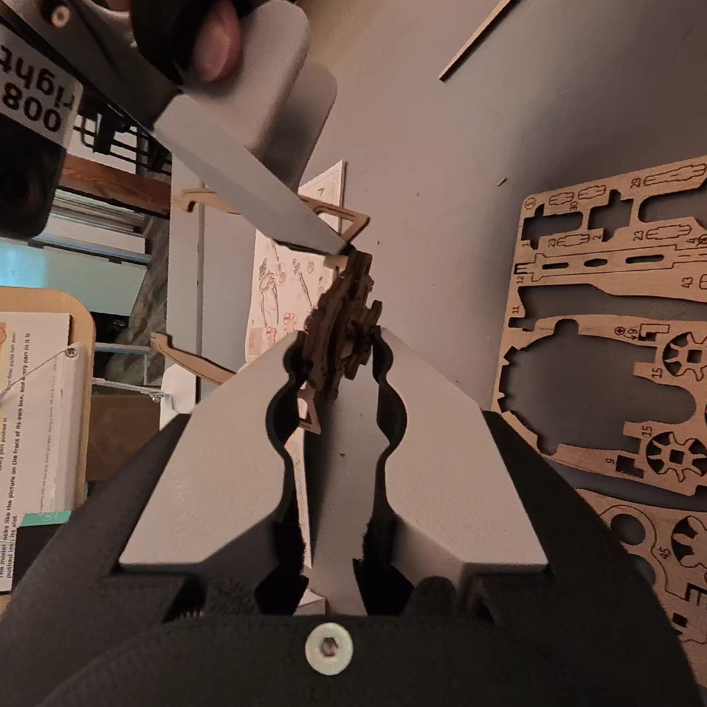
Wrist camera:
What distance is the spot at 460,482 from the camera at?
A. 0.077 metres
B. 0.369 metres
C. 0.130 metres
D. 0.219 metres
A. 0.077 metres

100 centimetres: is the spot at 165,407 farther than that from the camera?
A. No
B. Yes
A. No

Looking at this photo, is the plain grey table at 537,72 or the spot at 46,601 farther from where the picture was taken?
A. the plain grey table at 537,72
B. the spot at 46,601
A. the plain grey table at 537,72

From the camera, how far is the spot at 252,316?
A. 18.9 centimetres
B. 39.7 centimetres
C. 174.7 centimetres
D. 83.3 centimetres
B. 39.7 centimetres

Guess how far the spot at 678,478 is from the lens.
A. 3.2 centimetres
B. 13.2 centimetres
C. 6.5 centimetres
B. 13.2 centimetres

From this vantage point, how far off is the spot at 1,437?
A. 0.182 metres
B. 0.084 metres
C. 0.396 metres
C. 0.396 metres

